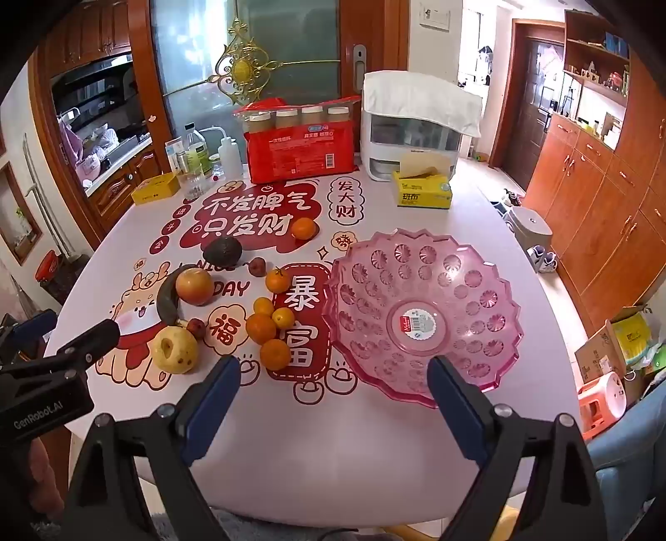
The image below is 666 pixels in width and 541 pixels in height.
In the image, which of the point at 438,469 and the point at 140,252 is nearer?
the point at 438,469

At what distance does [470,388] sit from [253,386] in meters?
0.291

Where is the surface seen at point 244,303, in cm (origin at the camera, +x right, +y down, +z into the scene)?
(-14.4, 2.7, 39.2)

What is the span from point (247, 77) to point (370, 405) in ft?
2.850

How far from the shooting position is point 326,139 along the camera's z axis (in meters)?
0.574

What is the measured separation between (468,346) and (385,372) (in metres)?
0.138

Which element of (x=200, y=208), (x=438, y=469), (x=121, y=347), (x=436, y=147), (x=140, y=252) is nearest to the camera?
(x=438, y=469)

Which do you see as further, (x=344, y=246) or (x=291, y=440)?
(x=344, y=246)

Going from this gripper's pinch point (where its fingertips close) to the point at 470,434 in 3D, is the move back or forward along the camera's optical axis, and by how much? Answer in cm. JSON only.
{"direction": "back", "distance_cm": 6.1}

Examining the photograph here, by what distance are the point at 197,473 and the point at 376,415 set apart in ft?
0.810

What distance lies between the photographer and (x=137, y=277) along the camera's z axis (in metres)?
0.436

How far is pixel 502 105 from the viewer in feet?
6.325

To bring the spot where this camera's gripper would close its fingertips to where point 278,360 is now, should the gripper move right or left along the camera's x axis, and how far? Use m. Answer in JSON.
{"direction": "left", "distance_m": 0.070}

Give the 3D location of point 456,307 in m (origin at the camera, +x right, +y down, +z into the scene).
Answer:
(0.192, 0.033, 0.364)

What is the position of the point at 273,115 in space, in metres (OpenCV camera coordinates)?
(-0.150, -0.426, 0.520)

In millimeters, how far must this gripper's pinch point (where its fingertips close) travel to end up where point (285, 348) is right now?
198

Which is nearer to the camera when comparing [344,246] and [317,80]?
[344,246]

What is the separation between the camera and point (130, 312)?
0.379 metres

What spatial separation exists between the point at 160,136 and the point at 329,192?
2.226 ft

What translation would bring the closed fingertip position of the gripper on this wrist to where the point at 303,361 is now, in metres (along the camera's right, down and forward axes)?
(-0.042, 0.064, 0.202)

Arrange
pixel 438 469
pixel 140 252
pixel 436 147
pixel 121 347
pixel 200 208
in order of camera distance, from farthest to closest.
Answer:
pixel 200 208 → pixel 436 147 → pixel 140 252 → pixel 121 347 → pixel 438 469

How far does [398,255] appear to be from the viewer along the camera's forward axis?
39.4 centimetres

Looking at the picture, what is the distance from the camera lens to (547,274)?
1.365 metres

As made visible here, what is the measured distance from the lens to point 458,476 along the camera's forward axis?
22.0cm

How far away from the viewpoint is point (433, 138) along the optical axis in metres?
0.521

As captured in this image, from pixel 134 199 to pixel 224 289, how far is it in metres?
0.620

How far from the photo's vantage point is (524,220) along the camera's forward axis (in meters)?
1.083
